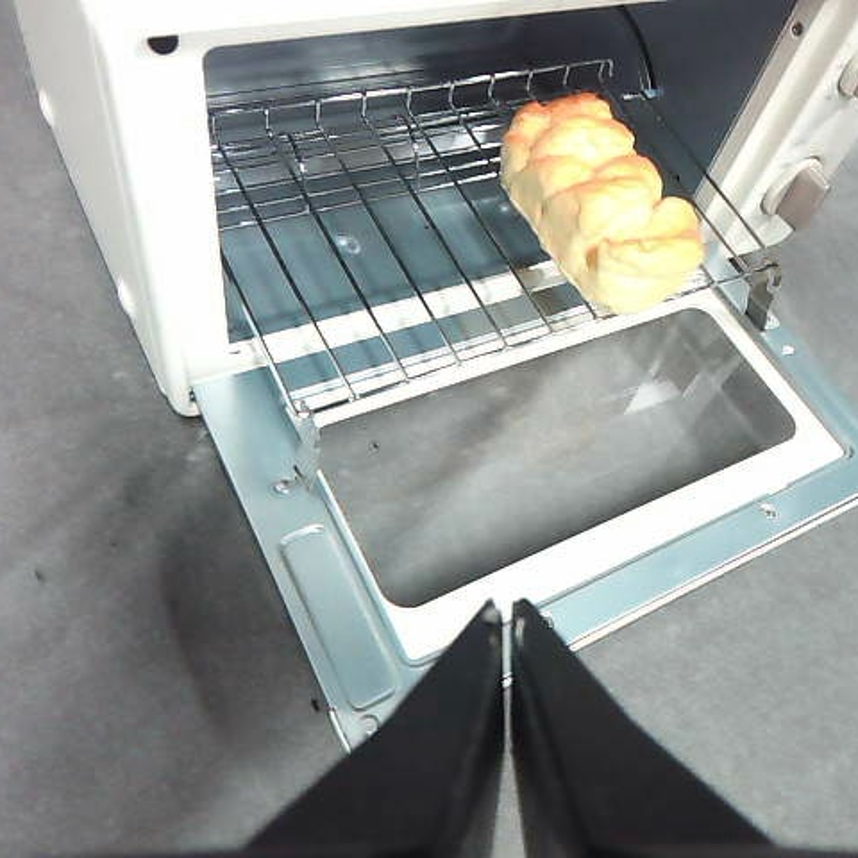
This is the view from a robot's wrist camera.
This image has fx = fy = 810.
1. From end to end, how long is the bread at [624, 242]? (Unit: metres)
0.110 m, roughly.
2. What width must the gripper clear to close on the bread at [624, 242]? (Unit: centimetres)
5.9 cm wide.
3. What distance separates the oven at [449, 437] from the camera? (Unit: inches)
I'd say 15.6 in.
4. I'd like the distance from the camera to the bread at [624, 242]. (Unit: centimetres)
Depth: 33.4 cm.
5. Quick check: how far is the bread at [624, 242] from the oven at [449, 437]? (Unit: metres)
About 0.127 m apart.
